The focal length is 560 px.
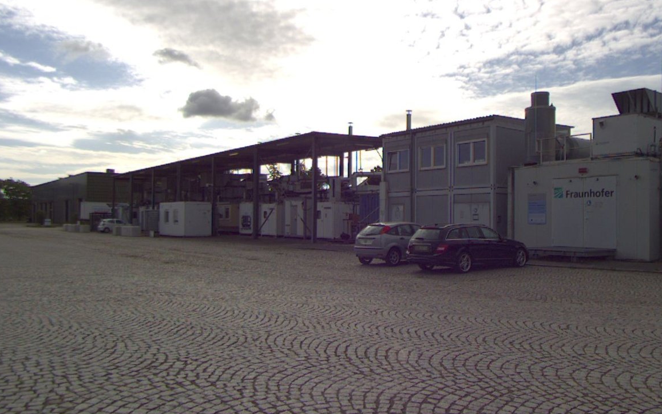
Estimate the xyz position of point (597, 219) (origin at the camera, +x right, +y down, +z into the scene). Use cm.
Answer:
(976, 45, 2024)

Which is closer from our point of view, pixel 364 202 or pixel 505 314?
pixel 505 314

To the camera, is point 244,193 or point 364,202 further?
point 244,193

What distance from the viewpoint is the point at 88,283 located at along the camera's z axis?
471 inches

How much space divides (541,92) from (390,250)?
9.59 m

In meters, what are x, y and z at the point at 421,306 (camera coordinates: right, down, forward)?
(1.45, 1.53, 8.99)

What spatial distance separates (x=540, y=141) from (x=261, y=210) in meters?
27.5

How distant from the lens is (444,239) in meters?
16.6

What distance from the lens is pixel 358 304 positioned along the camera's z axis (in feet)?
29.3

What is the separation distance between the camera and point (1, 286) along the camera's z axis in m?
11.4

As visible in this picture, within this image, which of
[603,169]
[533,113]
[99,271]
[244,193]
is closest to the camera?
[99,271]

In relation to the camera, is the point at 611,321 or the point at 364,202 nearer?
the point at 611,321

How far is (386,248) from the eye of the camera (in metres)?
19.6

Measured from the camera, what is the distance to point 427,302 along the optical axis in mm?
9598

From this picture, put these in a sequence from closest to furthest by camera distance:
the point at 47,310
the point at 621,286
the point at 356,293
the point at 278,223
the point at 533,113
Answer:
the point at 47,310 < the point at 356,293 < the point at 621,286 < the point at 533,113 < the point at 278,223

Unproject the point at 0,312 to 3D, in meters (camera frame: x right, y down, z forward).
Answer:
(-4.58, 1.42, 8.03)

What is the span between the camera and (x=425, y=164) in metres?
27.3

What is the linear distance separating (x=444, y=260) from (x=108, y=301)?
393 inches

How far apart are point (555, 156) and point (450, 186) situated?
5.45 m

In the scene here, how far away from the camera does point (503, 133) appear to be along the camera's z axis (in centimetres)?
2461

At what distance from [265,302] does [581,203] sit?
15.6m

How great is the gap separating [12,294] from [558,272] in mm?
13032

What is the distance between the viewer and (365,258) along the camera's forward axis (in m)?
20.7
